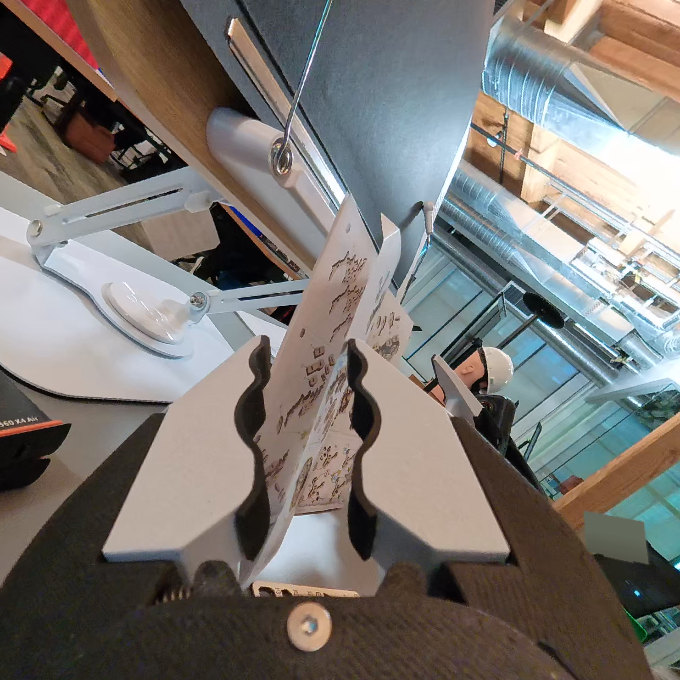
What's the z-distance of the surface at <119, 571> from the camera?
0.054 metres
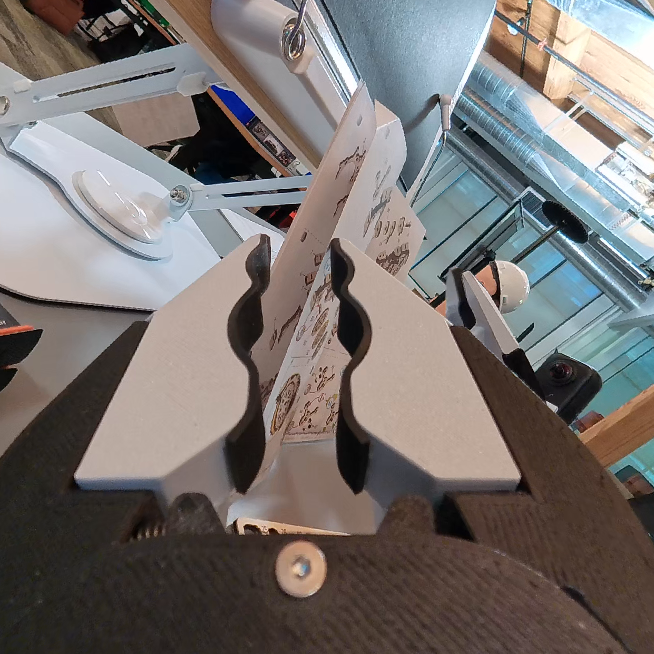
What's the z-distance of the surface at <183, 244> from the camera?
0.324 metres
